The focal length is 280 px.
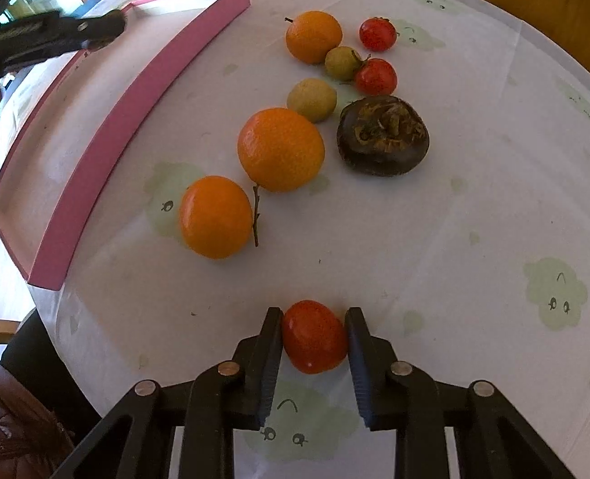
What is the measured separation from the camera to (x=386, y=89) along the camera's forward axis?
14.5cm

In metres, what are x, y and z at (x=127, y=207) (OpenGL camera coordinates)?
(-0.108, 0.020, -0.155)

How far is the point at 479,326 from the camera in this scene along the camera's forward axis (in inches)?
4.54

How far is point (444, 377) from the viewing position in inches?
4.38

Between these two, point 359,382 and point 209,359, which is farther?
point 209,359

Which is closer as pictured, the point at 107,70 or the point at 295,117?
the point at 295,117

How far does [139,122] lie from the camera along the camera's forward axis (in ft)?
0.546

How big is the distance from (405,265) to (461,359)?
2.29 inches

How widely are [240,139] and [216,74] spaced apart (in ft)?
0.324

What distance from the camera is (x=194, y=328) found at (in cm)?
13.1

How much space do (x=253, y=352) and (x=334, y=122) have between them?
5.19 inches

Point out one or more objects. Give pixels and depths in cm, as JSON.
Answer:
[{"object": "tablecloth", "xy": [477, 215], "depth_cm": 13.0}, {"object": "small red fruit", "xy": [313, 335], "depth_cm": 10.7}]

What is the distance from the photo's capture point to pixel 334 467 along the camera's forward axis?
0.104m

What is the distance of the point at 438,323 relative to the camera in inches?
4.68

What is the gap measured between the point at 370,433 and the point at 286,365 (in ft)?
0.181

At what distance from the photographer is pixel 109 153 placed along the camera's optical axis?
5.96 inches

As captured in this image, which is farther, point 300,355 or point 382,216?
point 382,216

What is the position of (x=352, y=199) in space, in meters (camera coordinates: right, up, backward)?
(0.030, 0.021, -0.140)
